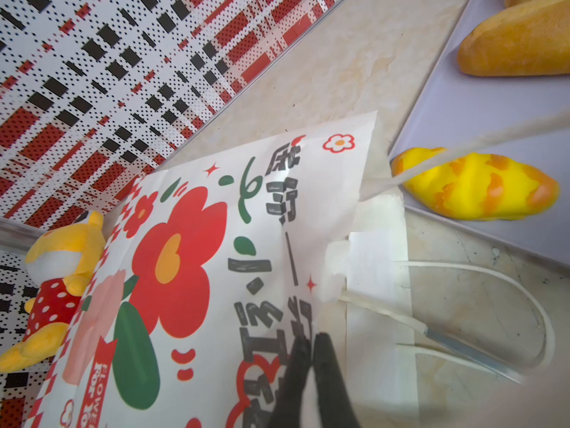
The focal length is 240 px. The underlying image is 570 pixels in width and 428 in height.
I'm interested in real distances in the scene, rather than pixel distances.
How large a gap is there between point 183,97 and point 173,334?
1.553 ft

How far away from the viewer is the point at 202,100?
0.514 m

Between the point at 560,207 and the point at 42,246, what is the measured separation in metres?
0.616

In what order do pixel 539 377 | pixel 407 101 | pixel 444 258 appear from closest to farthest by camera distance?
pixel 539 377
pixel 444 258
pixel 407 101

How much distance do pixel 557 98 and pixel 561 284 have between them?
170mm

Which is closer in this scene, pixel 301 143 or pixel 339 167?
pixel 339 167

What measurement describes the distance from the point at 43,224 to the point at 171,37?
0.410 meters

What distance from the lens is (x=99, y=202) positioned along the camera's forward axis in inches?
21.38

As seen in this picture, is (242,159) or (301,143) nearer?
(301,143)

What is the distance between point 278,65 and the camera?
45.9 cm

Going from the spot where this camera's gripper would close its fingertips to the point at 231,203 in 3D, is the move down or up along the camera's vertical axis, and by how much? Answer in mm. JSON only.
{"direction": "up", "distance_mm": 56}

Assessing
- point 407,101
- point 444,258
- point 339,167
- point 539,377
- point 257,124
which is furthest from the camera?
point 257,124

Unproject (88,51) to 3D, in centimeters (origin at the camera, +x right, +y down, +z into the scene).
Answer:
(-29.3, -23.1, 40.0)

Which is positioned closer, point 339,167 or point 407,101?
point 339,167

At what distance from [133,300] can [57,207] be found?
478 mm

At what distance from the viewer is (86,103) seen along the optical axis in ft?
1.437

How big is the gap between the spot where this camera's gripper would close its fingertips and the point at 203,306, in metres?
0.065

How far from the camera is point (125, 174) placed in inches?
21.02

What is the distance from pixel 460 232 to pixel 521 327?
78 mm

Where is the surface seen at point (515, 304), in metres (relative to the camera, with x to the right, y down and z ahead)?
(0.177, 0.065, 0.164)

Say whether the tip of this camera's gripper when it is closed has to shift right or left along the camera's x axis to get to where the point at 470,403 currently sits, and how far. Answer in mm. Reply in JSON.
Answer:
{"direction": "right", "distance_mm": 122}

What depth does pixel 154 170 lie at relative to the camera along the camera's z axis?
0.552 meters

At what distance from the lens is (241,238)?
0.446 ft

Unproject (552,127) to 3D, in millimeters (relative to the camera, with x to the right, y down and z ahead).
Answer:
(242, -73, 189)

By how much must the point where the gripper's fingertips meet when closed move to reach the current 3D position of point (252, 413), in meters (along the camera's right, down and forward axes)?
(-0.023, 0.026, 0.007)

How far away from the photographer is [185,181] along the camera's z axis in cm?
20.7

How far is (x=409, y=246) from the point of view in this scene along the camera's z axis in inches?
8.62
